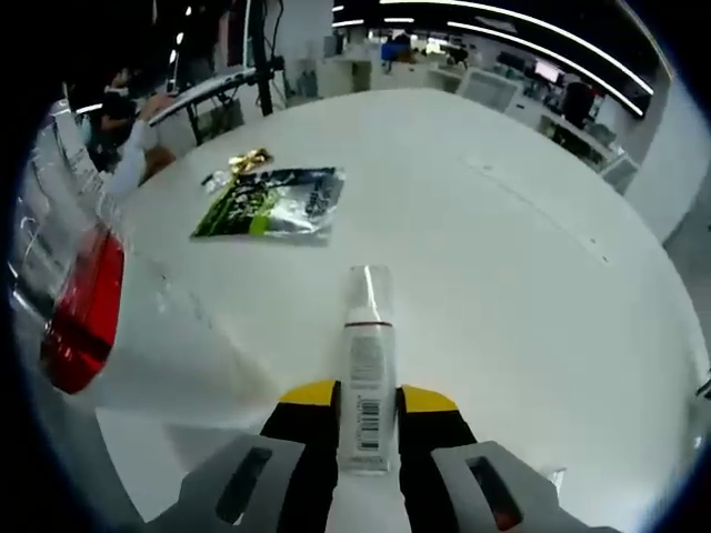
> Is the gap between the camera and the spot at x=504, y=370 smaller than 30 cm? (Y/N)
Y
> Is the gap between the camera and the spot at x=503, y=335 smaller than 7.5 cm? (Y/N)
N
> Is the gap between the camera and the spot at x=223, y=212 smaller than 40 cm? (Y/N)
Y
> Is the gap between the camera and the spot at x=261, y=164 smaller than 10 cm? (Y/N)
N
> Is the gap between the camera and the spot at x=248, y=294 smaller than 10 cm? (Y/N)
N
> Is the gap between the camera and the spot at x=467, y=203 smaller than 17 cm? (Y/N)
N
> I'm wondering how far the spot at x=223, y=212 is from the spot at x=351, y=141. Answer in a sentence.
It comes to 21.4 cm.
